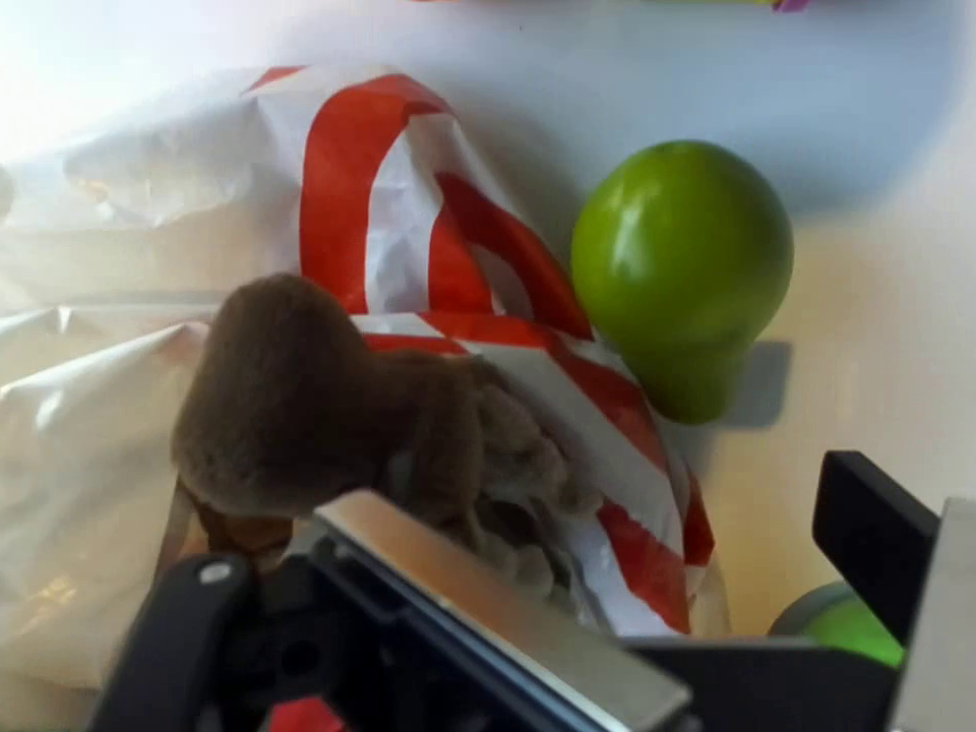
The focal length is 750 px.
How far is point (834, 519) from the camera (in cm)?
15.5
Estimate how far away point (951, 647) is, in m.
0.086
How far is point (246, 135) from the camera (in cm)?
22.1
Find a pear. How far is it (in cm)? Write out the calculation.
Position in the image: (686, 258)
Endpoints: (626, 365), (734, 153)
Size in pixels = √((734 - 626)² + (365 - 153)²) = 238 px
True size ≈ 6.9 cm
Depth = focal length · true size / size in pixels = 750 · 6.9 / 238 = 21.7 cm
